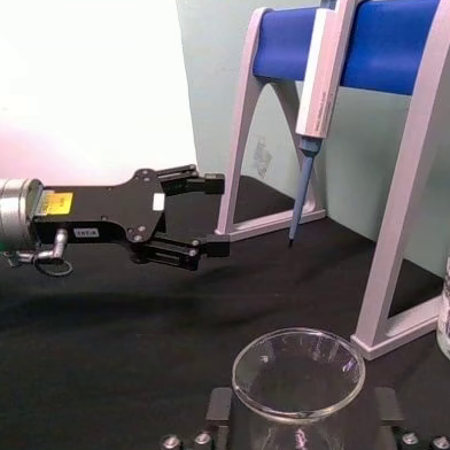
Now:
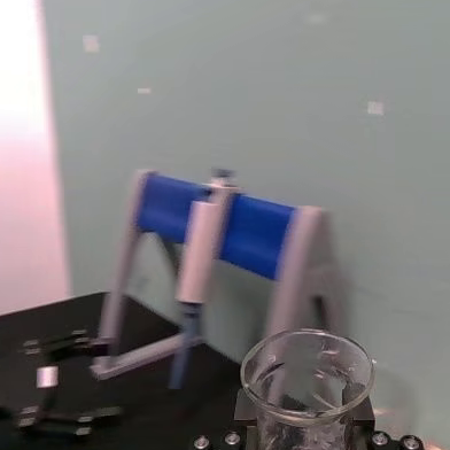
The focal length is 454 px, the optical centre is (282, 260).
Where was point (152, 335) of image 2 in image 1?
[272, 209]
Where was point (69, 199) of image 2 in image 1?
[194, 86]
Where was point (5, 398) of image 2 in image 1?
[119, 216]
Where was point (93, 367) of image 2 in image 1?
[215, 230]
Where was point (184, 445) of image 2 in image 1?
[301, 301]
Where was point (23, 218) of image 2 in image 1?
[154, 109]
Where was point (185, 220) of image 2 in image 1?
[306, 49]
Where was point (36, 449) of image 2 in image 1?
[159, 293]
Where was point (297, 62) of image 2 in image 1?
out of view
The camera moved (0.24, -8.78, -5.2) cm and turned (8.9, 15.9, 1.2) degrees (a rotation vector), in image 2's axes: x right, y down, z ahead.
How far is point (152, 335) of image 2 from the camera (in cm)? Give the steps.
Match in image 1: (272, 209)
Lens distortion: small
Without the rotation = (272, 209) rotated by (-8.9, -15.9, -1.2) degrees = (142, 281)
Shift in y = 281 - 335 = -54 px
Pixels from centre = 281 - 260 = 21 px
Depth = (focal length * move down - pixels from centre * move ahead) / shift = (454 * (-8.78) - 21 * (-5.2)) / (-54) = (-3986.12 - (-109.2)) / (-54) = -3876.92 / (-54) = 71.8 cm
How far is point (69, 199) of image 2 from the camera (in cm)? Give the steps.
Match in image 1: (194, 86)
Lens distortion: small
Without the rotation = (194, 86) rotated by (-8.9, -15.9, -1.2) degrees = (57, 154)
Shift in y = 154 - 199 = -45 px
Pixels from centre = 154 - 260 = -106 px
Depth = (focal length * move down - pixels from centre * move ahead) / shift = (454 * (-8.78) - (-106) * (-5.2)) / (-45) = (-3986.12 - 551.2) / (-45) = -4537.32 / (-45) = 100.8 cm
